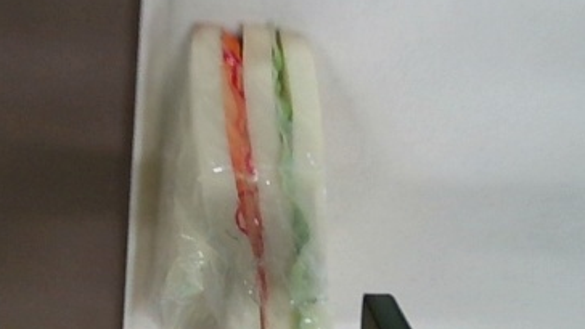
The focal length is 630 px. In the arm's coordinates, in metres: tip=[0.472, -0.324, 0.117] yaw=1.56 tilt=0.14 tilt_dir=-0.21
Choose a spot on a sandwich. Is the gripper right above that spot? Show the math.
Sandwich: at (257, 223)
Spot straight below the gripper: (198, 198)
Gap right in the picture ~ 0.021 m
Gap up in the picture ~ -0.007 m
Picture right, in the arm's axes = (cos(yaw), sin(yaw)) = (cos(1.56), sin(1.56)) = (0.011, 1.000)
Picture up, in the arm's axes = (-sin(yaw), cos(yaw)) = (-1.000, 0.011)
Move = gap right * picture right + gap up * picture up = 0.021 * (0.011, 1.000) + (-0.007) * (-1.000, 0.011) = (0.007, 0.021) m
New position = tip + move = (0.472, -0.324) + (0.007, 0.021) = (0.479, -0.303) m
Distance to move = sqrt(0.007**2 + 0.021**2) = 0.022 m
Lined up (within 0.02 m)? 0.022 >= 0.02, so no
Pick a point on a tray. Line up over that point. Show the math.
Tray: at (513, 113)
Spot straight below the gripper: (198, 198)
Gap right in the picture ~ 0.133 m
Gap up in the picture ~ 0.012 m
Picture right, in the arm's axes = (cos(yaw), sin(yaw)) = (cos(1.56), sin(1.56)) = (0.011, 1.000)
Picture up, in the arm's axes = (-sin(yaw), cos(yaw)) = (-1.000, 0.011)
Move = gap right * picture right + gap up * picture up = 0.133 * (0.011, 1.000) + 0.012 * (-1.000, 0.011) = (-0.011, 0.133) m
New position = tip + move = (0.472, -0.324) + (-0.011, 0.133) = (0.461, -0.191) m
Distance to move = sqrt((-0.011)**2 + 0.133**2) = 0.133 m
Lined up before the move (within 0.02 m)? 0.133 >= 0.02, so no
